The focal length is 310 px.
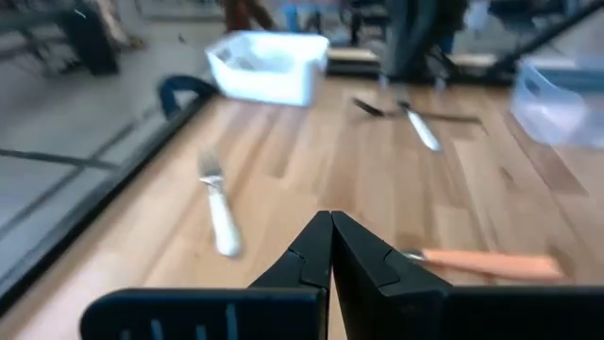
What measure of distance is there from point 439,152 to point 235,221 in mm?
290

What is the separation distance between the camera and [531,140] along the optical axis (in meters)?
0.443

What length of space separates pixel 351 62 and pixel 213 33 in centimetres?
423.6

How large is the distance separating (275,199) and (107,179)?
0.206 meters

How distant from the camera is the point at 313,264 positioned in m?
0.066

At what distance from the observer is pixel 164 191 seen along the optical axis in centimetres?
37.5

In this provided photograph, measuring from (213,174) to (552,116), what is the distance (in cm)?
46.2

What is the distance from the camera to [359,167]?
40.3 centimetres

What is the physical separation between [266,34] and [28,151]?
2349mm

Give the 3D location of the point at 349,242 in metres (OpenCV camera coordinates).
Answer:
(0.012, 0.018, 0.079)

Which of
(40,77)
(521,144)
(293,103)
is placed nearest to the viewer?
(521,144)

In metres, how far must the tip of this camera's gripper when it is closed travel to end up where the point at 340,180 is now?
0.276

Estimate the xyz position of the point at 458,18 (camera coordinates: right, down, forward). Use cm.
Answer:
(16.3, -16.3, 32.0)

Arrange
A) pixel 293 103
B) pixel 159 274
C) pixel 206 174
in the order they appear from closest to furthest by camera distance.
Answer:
1. pixel 159 274
2. pixel 206 174
3. pixel 293 103

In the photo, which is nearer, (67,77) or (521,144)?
(521,144)

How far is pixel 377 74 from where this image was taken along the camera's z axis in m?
0.621

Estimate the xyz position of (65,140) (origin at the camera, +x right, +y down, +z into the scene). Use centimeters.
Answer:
(-172.6, -23.5, 219.1)

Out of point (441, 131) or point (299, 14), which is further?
point (299, 14)

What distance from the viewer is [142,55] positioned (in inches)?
139.83

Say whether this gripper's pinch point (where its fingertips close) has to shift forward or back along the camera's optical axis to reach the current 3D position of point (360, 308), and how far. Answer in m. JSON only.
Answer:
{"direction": "back", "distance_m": 0.040}

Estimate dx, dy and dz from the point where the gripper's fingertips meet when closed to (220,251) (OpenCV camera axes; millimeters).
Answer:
(-93, 59, 193)

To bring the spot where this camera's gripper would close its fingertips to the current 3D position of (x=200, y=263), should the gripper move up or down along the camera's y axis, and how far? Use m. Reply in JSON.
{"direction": "down", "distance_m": 0.068}

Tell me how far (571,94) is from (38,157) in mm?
2692

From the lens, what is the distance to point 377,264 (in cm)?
6.6

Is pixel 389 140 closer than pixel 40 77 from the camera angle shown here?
Yes

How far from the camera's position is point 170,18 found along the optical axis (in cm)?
482.9

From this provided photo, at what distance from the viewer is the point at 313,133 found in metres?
0.472
